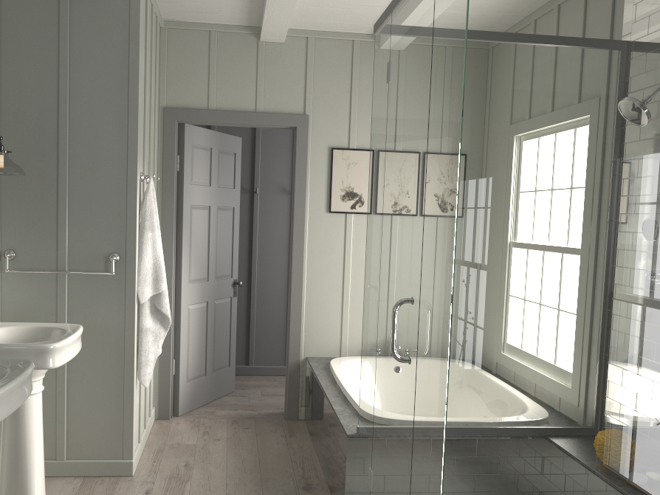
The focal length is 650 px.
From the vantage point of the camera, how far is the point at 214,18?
14.4 feet

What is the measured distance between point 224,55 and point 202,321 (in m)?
1.93

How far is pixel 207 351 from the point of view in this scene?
496 cm

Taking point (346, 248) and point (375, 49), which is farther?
point (346, 248)

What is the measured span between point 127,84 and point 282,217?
2644 millimetres

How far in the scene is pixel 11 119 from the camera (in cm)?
338

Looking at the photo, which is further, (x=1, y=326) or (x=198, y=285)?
(x=198, y=285)

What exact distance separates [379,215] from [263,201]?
3246mm

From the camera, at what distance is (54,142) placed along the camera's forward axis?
342cm

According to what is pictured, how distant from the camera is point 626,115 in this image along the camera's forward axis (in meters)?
1.90

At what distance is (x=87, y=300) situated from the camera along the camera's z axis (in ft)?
11.4

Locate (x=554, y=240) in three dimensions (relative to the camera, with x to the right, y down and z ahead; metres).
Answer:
(0.64, -0.02, 1.89)

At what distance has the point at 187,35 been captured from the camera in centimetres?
448

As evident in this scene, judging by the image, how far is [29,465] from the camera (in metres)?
2.90

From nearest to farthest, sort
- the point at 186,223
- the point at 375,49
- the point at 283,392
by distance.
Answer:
1. the point at 375,49
2. the point at 186,223
3. the point at 283,392

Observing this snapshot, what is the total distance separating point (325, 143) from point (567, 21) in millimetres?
2892

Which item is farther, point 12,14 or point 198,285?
point 198,285

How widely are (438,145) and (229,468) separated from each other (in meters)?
2.52

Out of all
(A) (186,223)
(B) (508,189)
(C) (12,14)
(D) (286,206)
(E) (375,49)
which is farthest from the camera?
(D) (286,206)

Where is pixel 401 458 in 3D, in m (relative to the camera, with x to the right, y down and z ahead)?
(0.25, 0.75, 2.31)

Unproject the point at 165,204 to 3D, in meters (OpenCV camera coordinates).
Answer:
(-1.15, -0.30, 4.49)

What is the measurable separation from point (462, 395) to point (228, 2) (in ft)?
10.1

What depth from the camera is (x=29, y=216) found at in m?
3.42
